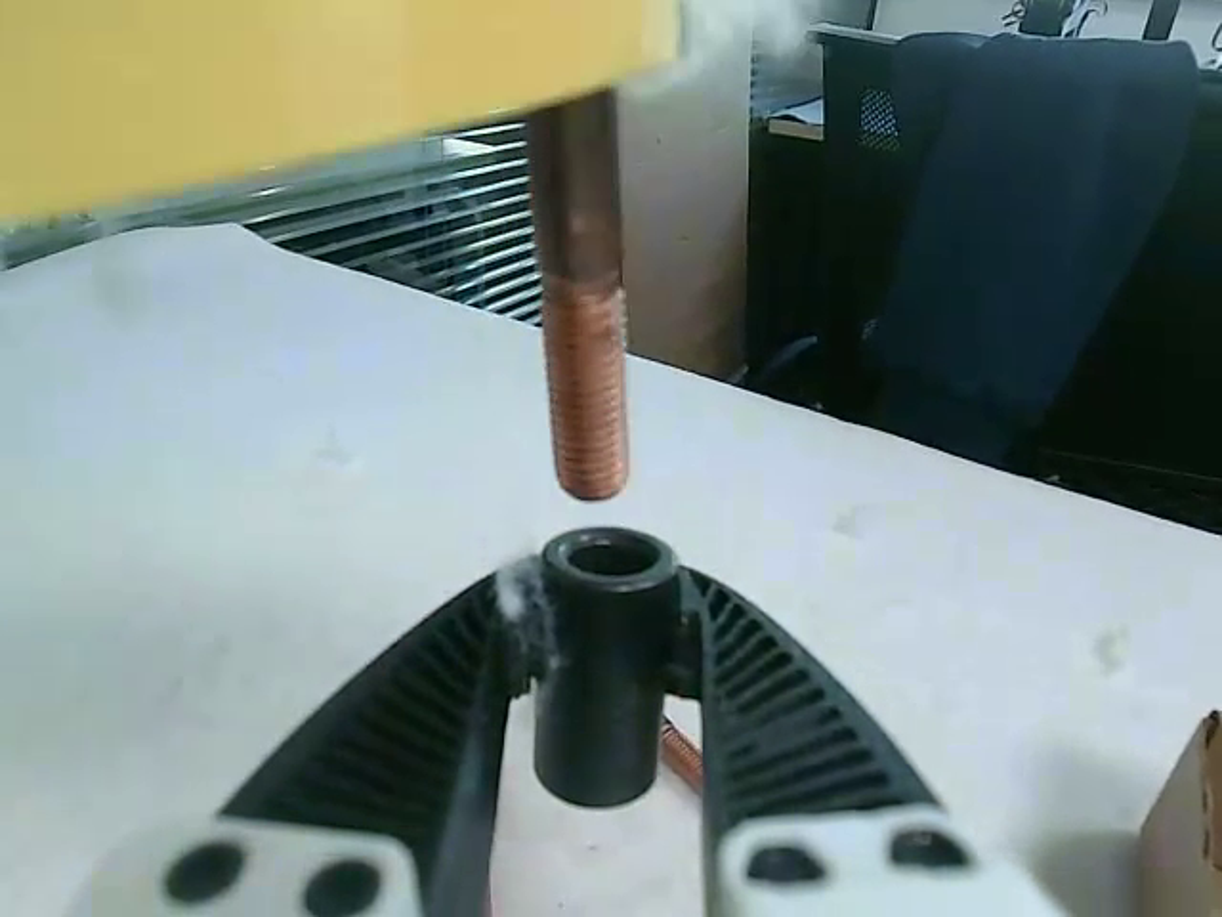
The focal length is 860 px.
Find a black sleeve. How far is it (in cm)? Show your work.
Position in the image: (608, 660)
Opposite edges: (605, 807), (612, 528)
Apparent size = √((612 - 605)² + (807 - 528)²) = 279 px
Real size ≈ 4.0 cm
Distance from the camera = focal length · real size / apparent size = 860 · 4.0 / 279 = 12.3 cm
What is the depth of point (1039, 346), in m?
0.466
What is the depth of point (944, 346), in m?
0.488
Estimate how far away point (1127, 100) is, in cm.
42.4
